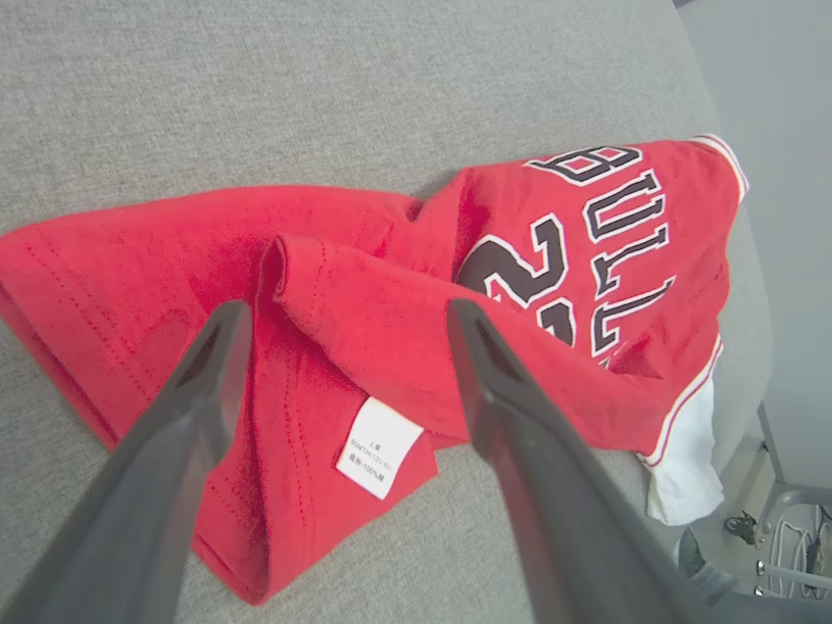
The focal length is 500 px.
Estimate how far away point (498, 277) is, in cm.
22.3
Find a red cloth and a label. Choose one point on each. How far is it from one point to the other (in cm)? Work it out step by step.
Red cloth: at (136, 276), depth ~ 15.2 cm
Label: at (379, 447), depth ~ 19.5 cm
Gap in the image plane ~ 10.1 cm
Depth gap = 19.5 - 15.2 = 4.3 cm
Straight-line distance = sqrt(gap in the image plane**2 + depth gap**2) = sqrt(10.1**2 + 4.3**2) = 11.0 cm
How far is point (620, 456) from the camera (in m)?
0.304
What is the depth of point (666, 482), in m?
0.311
